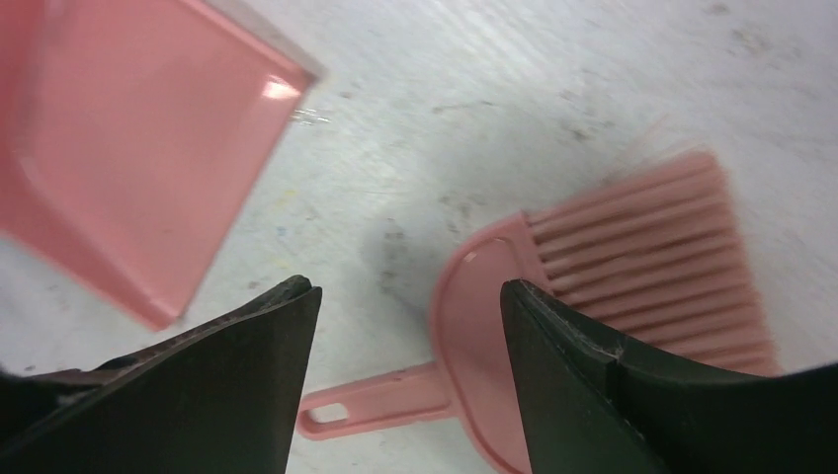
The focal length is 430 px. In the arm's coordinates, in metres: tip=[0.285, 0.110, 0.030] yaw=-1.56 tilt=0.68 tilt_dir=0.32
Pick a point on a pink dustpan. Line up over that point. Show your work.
Pink dustpan: at (149, 98)
Going straight down, the gripper lands at: (423, 267)
Offset right in the picture ≈ -0.124 m
Offset up in the picture ≈ 0.069 m
Picture right, in the arm's axes = (cos(yaw), sin(yaw)) = (cos(-1.56), sin(-1.56)) = (0.011, -1.000)
Picture up, in the arm's axes = (-sin(yaw), cos(yaw)) = (1.000, 0.011)
Move = offset right * picture right + offset up * picture up = -0.124 * (0.011, -1.000) + 0.069 * (1.000, 0.011) = (0.068, 0.125) m
Goal = tip + move = (0.285, 0.110) + (0.068, 0.125) = (0.353, 0.235) m
Distance to move = sqrt(0.068^2 + 0.125^2) = 0.142 m
Lined up already (within 0.02 m)? 0.142 >= 0.02, so no
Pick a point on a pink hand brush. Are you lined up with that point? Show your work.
Pink hand brush: at (632, 251)
Going straight down, the gripper lands at: (423, 267)
Offset right in the picture ≈ 0.077 m
Offset up in the picture ≈ 0.012 m
Picture right, in the arm's axes = (cos(yaw), sin(yaw)) = (cos(-1.56), sin(-1.56)) = (0.011, -1.000)
Picture up, in the arm's axes = (-sin(yaw), cos(yaw)) = (1.000, 0.011)
Move = offset right * picture right + offset up * picture up = 0.077 * (0.011, -1.000) + 0.012 * (1.000, 0.011) = (0.013, -0.077) m
Goal = tip + move = (0.285, 0.110) + (0.013, -0.077) = (0.298, 0.033) m
Distance to move = sqrt(0.013^2 + (-0.077)^2) = 0.078 m
Lined up (within 0.02 m)? 0.078 >= 0.02, so no
